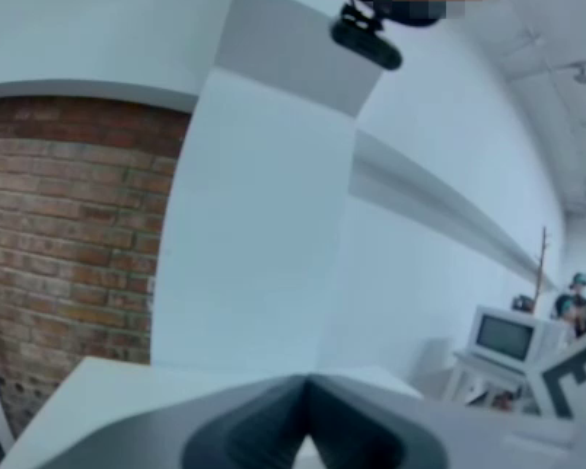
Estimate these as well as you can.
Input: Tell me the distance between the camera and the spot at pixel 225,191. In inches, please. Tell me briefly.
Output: Close to 18.0 inches.
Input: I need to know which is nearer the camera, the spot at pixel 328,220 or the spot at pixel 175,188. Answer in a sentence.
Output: That would be the spot at pixel 175,188.
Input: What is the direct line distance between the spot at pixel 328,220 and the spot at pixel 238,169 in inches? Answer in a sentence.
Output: The distance is about 9.5 inches.
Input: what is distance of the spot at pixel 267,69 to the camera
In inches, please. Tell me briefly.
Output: 18.5 inches or so.
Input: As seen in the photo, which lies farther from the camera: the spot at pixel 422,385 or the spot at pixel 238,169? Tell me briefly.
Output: Looks like the spot at pixel 422,385.
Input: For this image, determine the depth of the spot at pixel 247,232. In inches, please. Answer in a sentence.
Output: It's about 18.5 inches away.
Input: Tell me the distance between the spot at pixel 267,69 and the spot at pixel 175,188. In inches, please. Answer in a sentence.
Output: I get 13.7 inches.
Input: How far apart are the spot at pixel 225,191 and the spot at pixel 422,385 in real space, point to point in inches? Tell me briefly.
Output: ~54.3 inches
